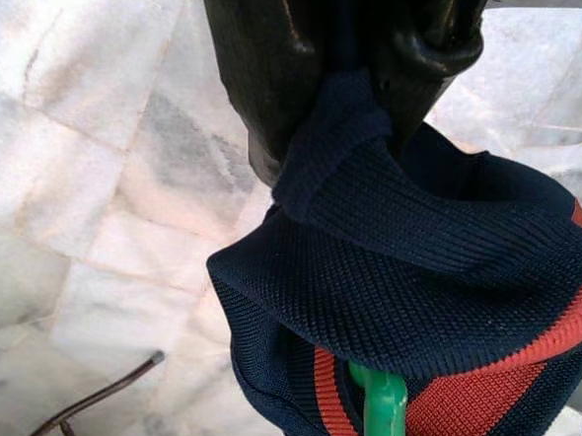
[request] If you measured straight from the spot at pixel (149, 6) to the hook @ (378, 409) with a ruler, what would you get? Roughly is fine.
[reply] 29 inches
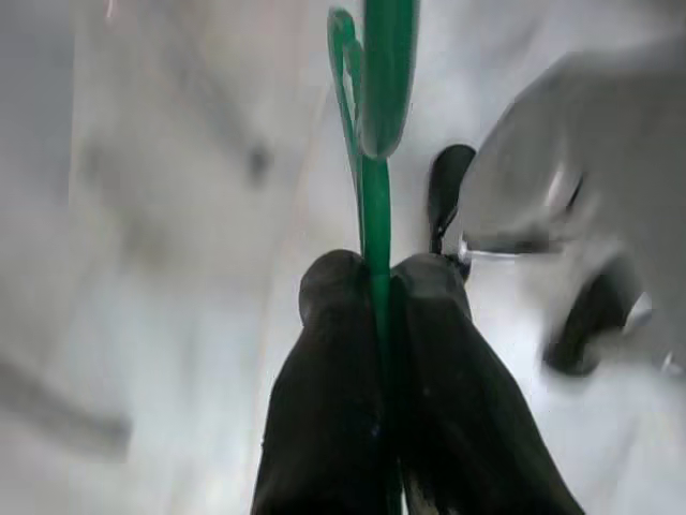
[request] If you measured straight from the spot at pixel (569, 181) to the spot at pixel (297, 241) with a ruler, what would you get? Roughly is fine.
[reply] 15 inches
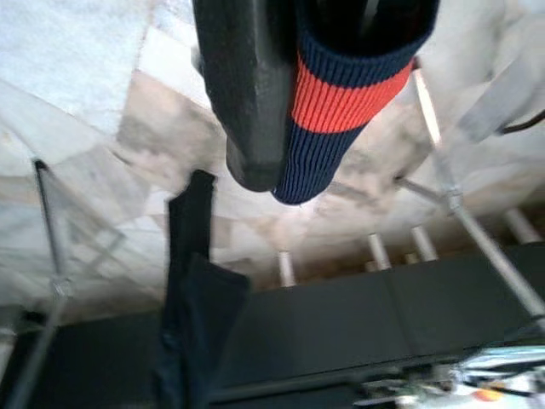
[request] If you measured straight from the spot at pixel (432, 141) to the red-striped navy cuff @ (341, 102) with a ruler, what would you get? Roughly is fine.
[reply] 33 inches
